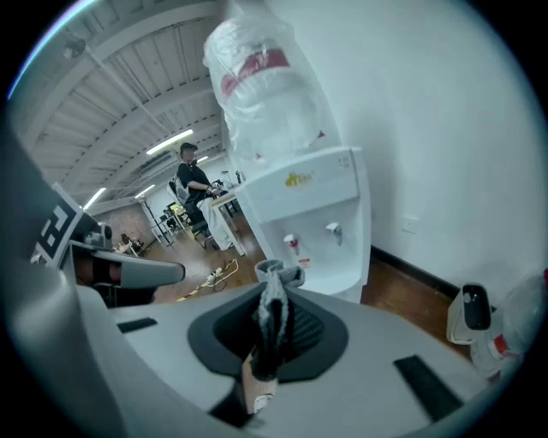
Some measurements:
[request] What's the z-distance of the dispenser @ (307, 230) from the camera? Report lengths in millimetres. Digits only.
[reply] 338
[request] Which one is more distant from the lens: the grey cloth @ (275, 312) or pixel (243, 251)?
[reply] pixel (243, 251)
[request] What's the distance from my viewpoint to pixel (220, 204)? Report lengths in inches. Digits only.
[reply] 53.5
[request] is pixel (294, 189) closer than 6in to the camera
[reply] no
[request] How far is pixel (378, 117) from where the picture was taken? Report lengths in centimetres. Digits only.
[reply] 42.9
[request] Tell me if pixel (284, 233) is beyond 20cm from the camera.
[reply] yes
